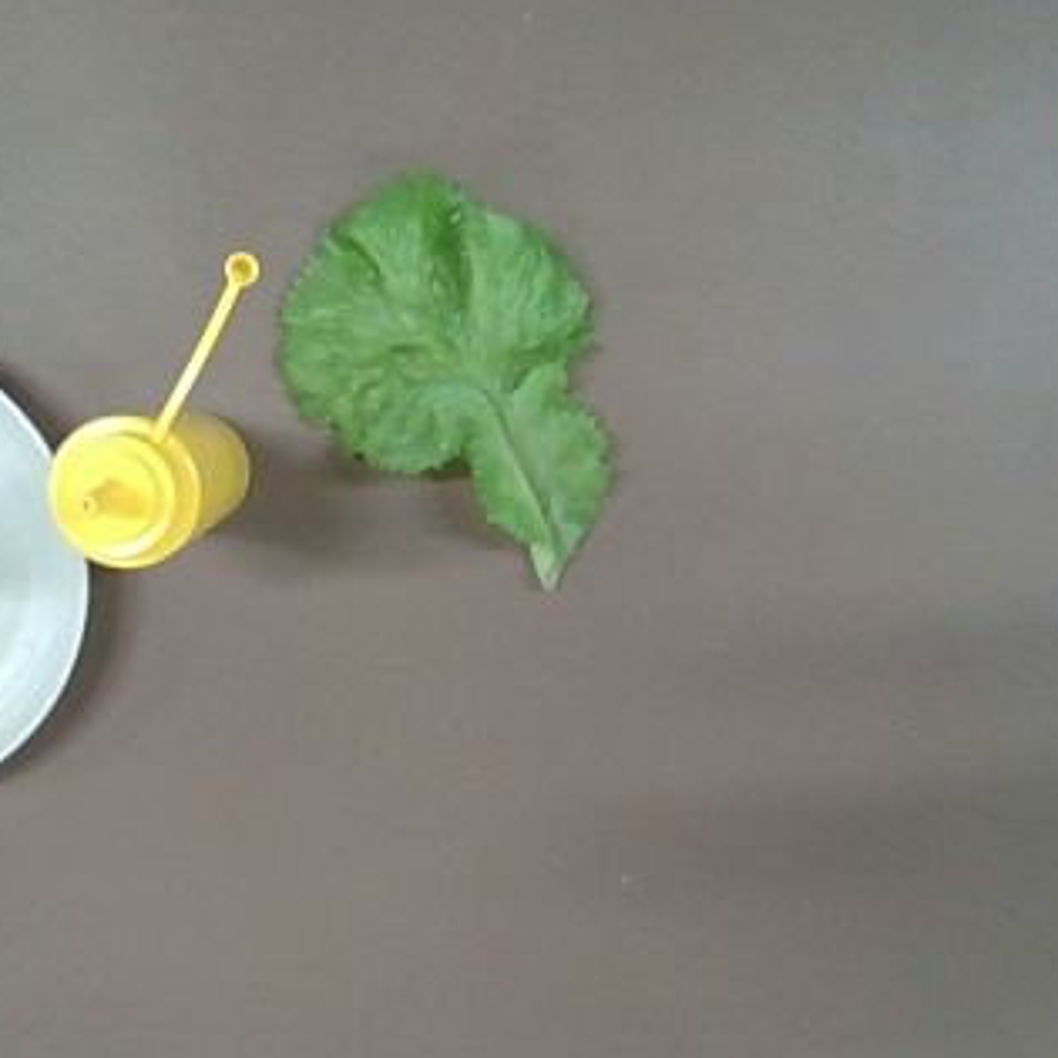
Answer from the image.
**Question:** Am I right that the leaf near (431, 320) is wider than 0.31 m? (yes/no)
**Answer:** No.

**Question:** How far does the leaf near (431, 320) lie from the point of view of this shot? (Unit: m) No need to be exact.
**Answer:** 0.51 m.

